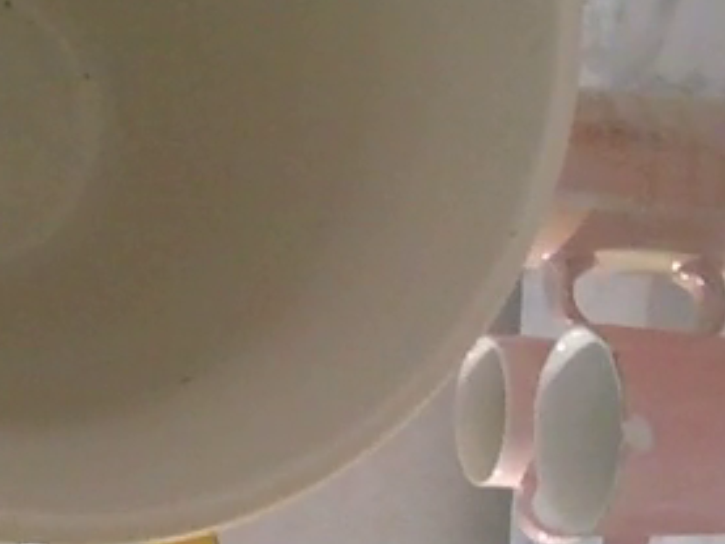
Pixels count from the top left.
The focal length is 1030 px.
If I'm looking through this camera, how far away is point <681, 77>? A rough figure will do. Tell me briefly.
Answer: 24 inches or so.
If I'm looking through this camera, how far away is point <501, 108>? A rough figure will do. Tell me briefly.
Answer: 3 inches or so.
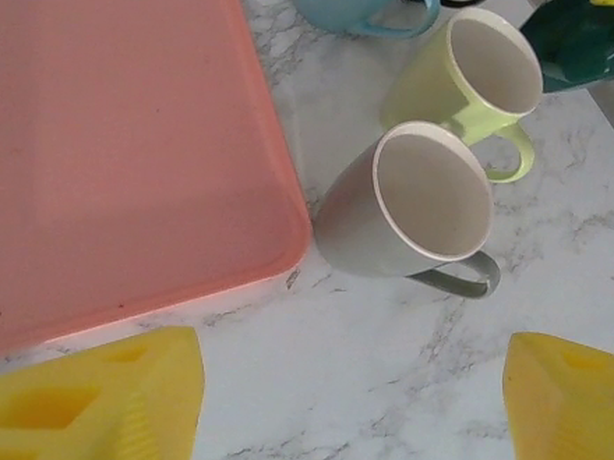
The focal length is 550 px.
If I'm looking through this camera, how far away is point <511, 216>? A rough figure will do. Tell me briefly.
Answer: 18 inches or so.
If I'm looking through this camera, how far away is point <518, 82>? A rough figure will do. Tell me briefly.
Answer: 15 inches or so.
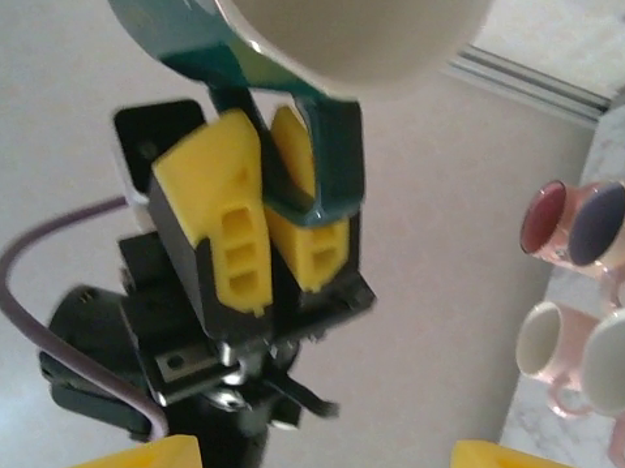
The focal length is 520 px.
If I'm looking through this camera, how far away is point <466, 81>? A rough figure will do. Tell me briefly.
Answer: 32 inches or so.
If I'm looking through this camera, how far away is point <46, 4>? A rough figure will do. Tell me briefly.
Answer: 30 inches or so.
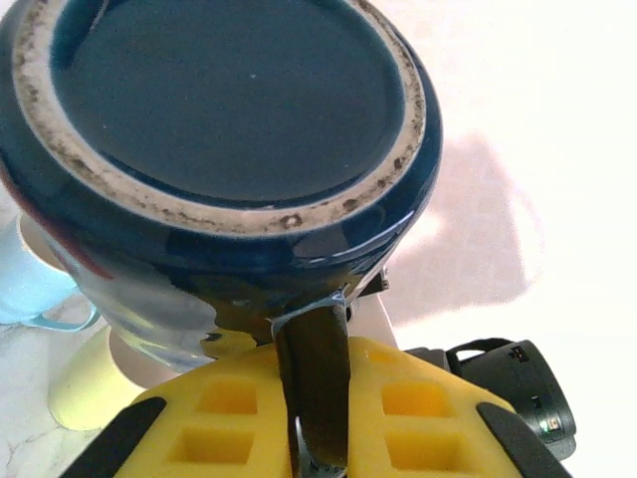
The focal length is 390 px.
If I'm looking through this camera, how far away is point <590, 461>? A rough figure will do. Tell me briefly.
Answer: 21 inches or so.
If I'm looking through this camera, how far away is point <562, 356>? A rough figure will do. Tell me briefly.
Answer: 23 inches or so.
